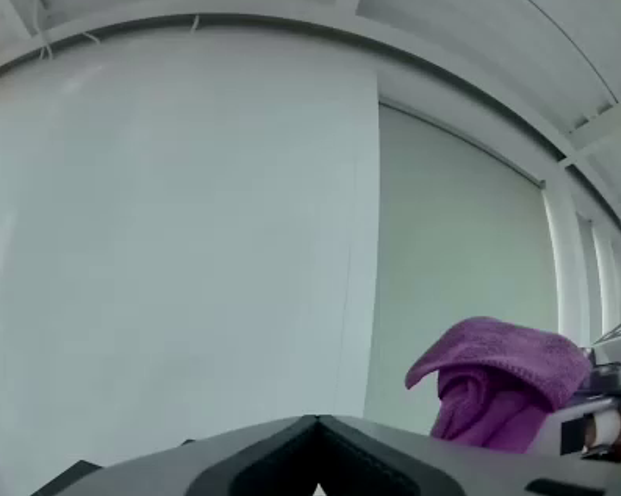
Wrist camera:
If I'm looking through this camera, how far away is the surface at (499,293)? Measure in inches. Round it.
43 in.
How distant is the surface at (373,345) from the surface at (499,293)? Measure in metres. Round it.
0.85 m.
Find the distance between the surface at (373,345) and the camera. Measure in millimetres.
865 mm.
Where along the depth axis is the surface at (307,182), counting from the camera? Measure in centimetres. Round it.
83 cm.
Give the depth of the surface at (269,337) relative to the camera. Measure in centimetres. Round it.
64 cm.
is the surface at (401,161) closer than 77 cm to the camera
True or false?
False.
